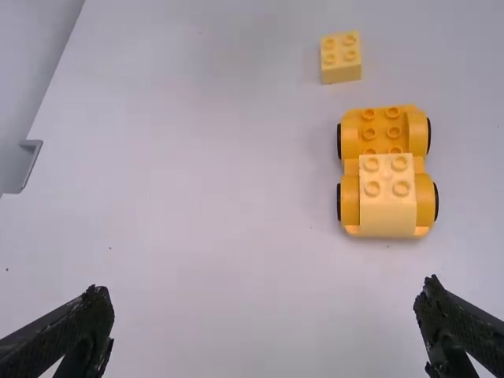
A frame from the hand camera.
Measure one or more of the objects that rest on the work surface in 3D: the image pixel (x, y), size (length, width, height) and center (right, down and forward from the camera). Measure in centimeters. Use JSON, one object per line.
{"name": "orange toy car base", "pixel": [385, 190], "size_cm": [9.2, 5.8, 4.3], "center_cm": [8.8, -1.4, 20.5]}

